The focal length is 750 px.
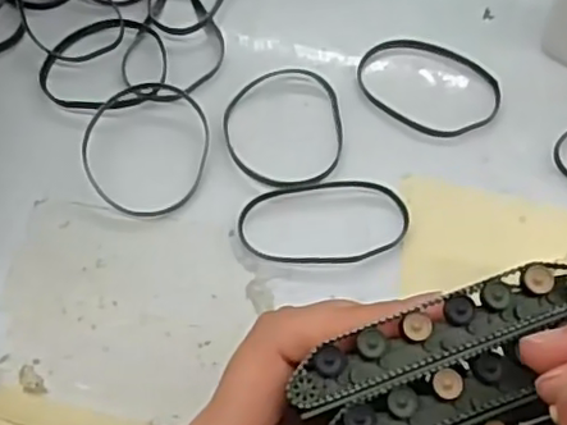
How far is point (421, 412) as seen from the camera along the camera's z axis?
205 millimetres

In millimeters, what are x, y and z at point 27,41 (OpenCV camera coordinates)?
(-128, -85, 375)

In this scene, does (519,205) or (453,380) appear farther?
(519,205)

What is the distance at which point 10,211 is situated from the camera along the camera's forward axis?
33.6 cm

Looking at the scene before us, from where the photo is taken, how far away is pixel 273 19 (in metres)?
0.383

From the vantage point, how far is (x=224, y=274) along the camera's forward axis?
32.2 cm

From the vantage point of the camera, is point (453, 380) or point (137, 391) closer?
point (453, 380)

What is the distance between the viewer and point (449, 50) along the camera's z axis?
14.69 inches

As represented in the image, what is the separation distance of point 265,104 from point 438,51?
0.090 m

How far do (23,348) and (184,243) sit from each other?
0.079 meters

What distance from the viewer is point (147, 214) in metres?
0.334

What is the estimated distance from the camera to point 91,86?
0.365 metres

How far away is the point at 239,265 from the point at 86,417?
0.285 ft

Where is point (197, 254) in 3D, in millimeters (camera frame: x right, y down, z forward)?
(-37, 18, 326)

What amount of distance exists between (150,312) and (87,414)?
4.7 cm

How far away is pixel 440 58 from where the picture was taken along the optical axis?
370 millimetres

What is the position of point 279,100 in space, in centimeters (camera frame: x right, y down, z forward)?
(-0.2, -5.4, 36.1)

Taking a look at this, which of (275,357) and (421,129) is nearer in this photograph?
(275,357)

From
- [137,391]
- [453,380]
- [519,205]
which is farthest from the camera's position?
[519,205]

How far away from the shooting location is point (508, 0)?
1.278 ft

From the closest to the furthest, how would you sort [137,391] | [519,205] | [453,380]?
[453,380] → [137,391] → [519,205]

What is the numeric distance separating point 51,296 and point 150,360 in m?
0.051

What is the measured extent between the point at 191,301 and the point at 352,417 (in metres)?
0.131
